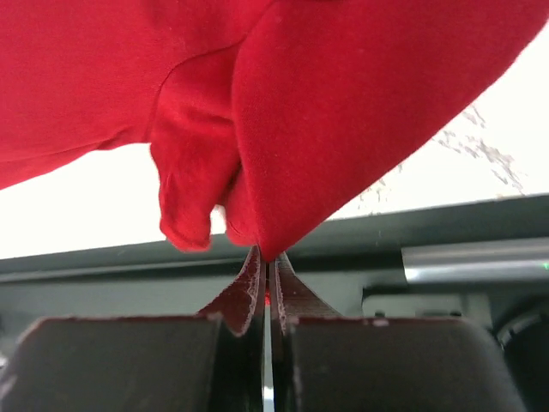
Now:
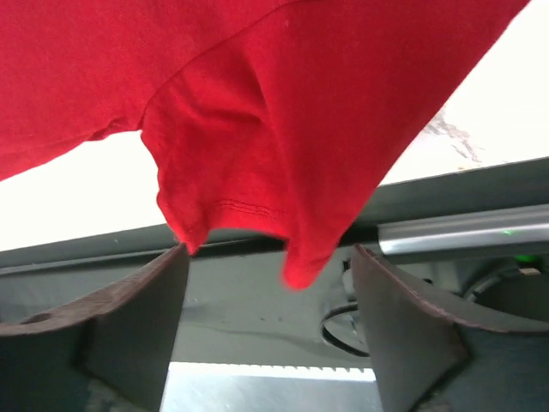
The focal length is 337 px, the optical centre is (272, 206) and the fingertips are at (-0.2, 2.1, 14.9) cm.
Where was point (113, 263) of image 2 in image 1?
[117, 275]
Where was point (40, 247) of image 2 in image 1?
[45, 256]
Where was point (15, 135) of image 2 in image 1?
[19, 141]
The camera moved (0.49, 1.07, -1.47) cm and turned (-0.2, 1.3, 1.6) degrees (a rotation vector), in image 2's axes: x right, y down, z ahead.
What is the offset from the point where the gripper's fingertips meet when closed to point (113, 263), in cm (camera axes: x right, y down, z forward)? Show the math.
Match in image 1: (117, 275)
Lens distortion: small
Corrected for the turn = (117, 275) rotated by (0.2, -1.3, -1.6) degrees = (110, 279)
Parallax in y = 279 - 263 = 16 px
Pixels from centre = 279 - 206 = 73 px
Depth = (focal length · move down - pixels from centre · move ahead) / parallax = (337 · 1.07 - 73 · (-1.47)) / 16 = (360.59 - (-107.31)) / 16 = 467.9 / 16 = 29.2 cm
Right of the camera = (x - centre x) · depth / focal length = (113 - 272) · 29.2 / 337 = -13.8 cm
Down from the camera = (y - centre y) · depth / focal length = (263 - 206) · 29.2 / 337 = 4.9 cm
From the fingertips = (right, down, depth) - fingertips = (-13.8, 4.9, 29.2) - (-0.2, 2.1, 14.9) = (-13.6, 2.8, 14.3) cm
Between the fingers? no
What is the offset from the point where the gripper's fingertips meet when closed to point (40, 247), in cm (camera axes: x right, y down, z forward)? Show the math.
Match in image 1: (45, 256)
Lens distortion: small
Corrected for the turn = (45, 256) rotated by (0.2, -1.3, -1.6) degrees = (35, 262)
Parallax in y = 262 - 247 = 15 px
Pixels from centre = 262 - 206 = 56 px
Depth = (focal length · move down - pixels from centre · move ahead) / parallax = (337 · 1.07 - 56 · (-1.47)) / 15 = (360.59 - (-82.32)) / 15 = 442.91 / 15 = 29.5 cm
Right of the camera ≈ -20.6 cm
Down from the camera ≈ 3.6 cm
From the fingertips = (right, down, depth) - fingertips = (-20.6, 3.6, 29.5) - (-0.2, 2.1, 14.9) = (-20.4, 1.5, 14.6) cm
Between the fingers? no
